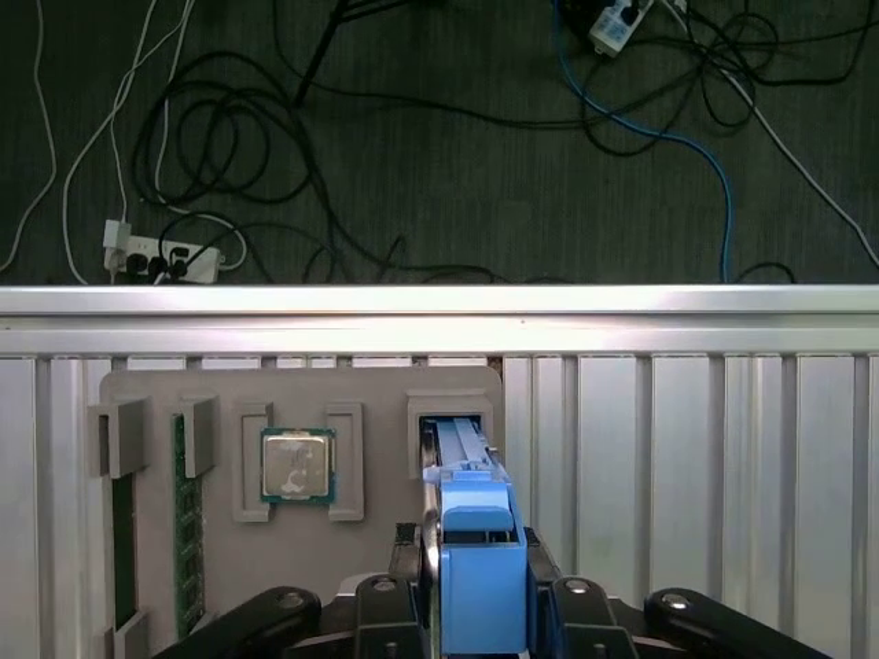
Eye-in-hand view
> Suppose the picture is rotated 270 degrees counterclockwise. Is the white power strip at (611, 33) then in the top or bottom half? Answer in JSON.
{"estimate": "bottom"}
> Which horizontal direction in the camera image points from the white power strip at (611, 33) toward the processor chip at (297, 456): right or left? Answer in JSON.
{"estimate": "left"}
